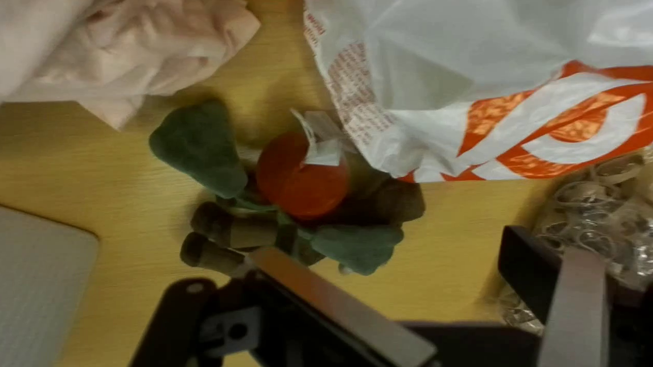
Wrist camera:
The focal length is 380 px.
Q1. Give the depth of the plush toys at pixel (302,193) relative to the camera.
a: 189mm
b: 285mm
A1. b

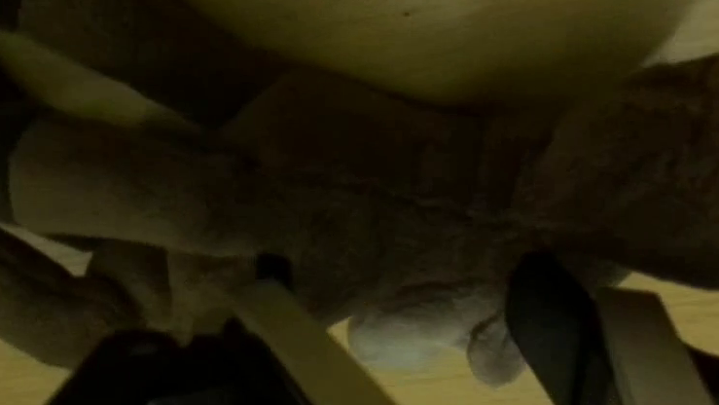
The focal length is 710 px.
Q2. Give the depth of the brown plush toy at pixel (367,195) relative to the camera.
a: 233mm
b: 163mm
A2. b

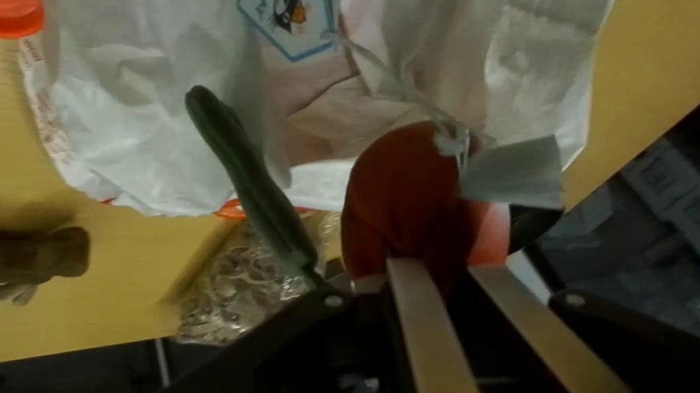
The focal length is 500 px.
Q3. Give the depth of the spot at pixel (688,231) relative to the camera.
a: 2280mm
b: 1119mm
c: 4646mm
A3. a

